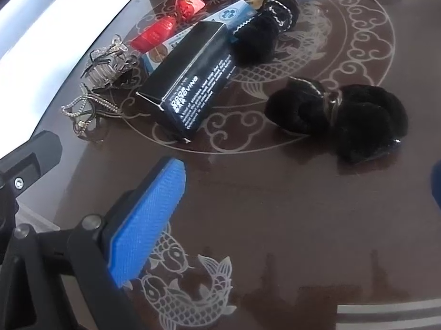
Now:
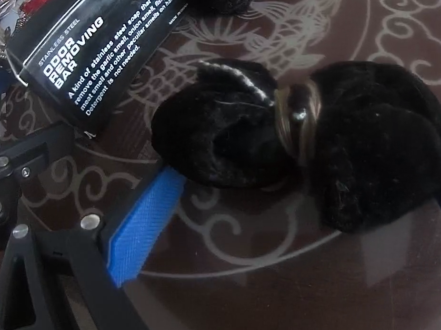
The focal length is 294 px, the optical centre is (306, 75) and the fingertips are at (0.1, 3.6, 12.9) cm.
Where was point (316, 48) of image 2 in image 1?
[322, 49]
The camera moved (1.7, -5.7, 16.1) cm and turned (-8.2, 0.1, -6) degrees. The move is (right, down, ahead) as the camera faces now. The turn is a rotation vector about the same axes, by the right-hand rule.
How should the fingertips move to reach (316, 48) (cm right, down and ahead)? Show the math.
Match in image 1: (322, 49)
Lens distortion: small
Without the rotation = (322, 49) rotated by (8.2, -0.1, 6) degrees = (327, 8)
Shift in y = 8 - 48 = -40 px
Pixels from centre = 8 - 75 = -67 px
Depth = (focal length * move down - pixels from centre * move ahead) / shift = (294 * (-5.7) - (-67) * 16.1) / (-40) = (-1675.8 - (-1078.7)) / (-40) = -597.1 / (-40) = 14.9 cm
Right of the camera = (x - centre x) * depth / focal length = (316 - 306) * 14.9 / 294 = 0.5 cm
Down from the camera = (y - centre y) * depth / focal length = (48 - 75) * 14.9 / 294 = -1.4 cm
From the fingertips = (right, down, depth) - fingertips = (0.5, -1.4, 14.9) - (0.1, 3.6, 12.9) = (0.4, -5.0, 2.0) cm
If I closed now, would that point be between the fingertips? no
